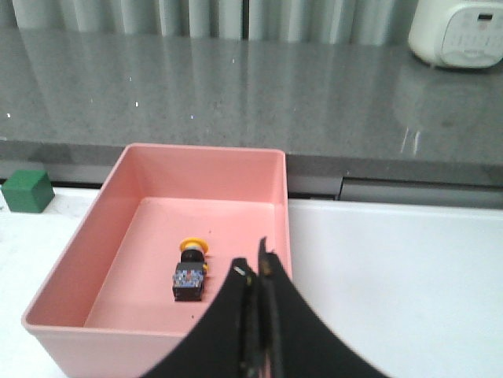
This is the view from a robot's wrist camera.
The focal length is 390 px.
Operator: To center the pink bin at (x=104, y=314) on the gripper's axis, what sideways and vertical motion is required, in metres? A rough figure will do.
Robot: To center the pink bin at (x=104, y=314) on the tool axis, the gripper moves 0.18 metres left and 0.24 metres down.
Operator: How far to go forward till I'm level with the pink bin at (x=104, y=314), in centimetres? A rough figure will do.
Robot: The forward offset of the pink bin at (x=104, y=314) from the gripper's fingertips along the gripper's pointing direction is 27 centimetres.
